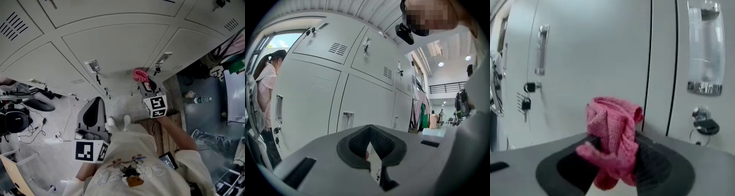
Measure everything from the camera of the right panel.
**Question:** Is the metal handle at 705,57 or the door at 602,23 the nearer one? Use a full sentence.
**Answer:** From the camera's viewpoint, the closer of the metal handle at 705,57 and the door at 602,23 is the metal handle.

**Question:** Order the point at 659,164 and the padlock at 705,125 by distance to the camera: which is closest? Use a full sentence.
**Answer:** Of the point at 659,164 and the padlock at 705,125, the lower depth value goes to the point at 659,164.

**Question:** Depth reading at the cloth at 614,138? Use a full sentence.
**Answer:** Looking through the camera, the cloth at 614,138 is about 9.2 cm away.

**Question:** The door at 602,23 from the metal handle at 705,57, distance? Use a full sentence.
**Answer:** The actual distance between the door at 602,23 and the metal handle at 705,57 is close to 14.1 cm.

